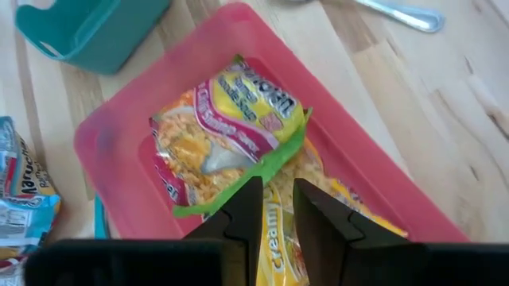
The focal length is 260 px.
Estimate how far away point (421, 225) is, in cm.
21.3
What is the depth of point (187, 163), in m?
0.186
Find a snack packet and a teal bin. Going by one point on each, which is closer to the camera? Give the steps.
Snack packet: at (234, 117), depth ≈ 19.3 cm
Teal bin: at (99, 43), depth ≈ 25.4 cm
Comparison: 19.3 < 25.4
Answer: snack packet
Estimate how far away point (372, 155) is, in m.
0.230
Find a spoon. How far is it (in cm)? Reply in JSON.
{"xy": [425, 20], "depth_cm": 24.0}
